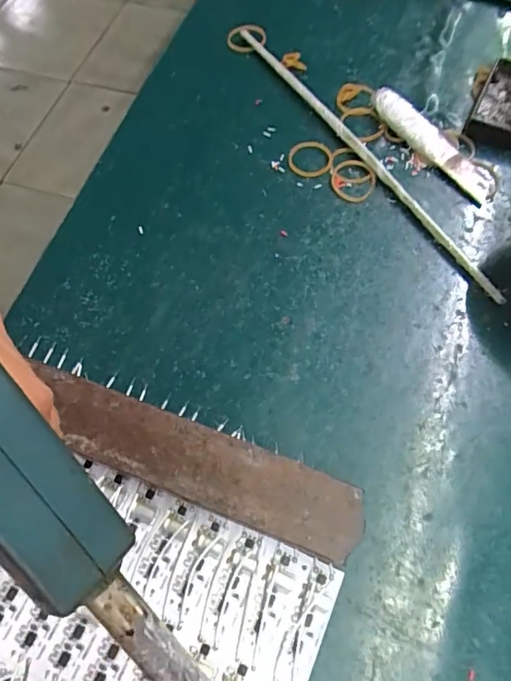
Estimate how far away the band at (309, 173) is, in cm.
32.2
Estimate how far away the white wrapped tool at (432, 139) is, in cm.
31.5
